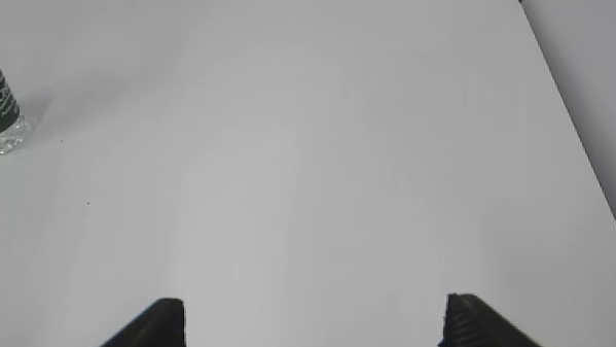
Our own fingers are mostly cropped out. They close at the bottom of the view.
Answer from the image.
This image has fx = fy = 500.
Q: whats the distance gripper tips -> the bottle at x=1, y=112
Answer in millimeters. Leave out the unit.
A: 415
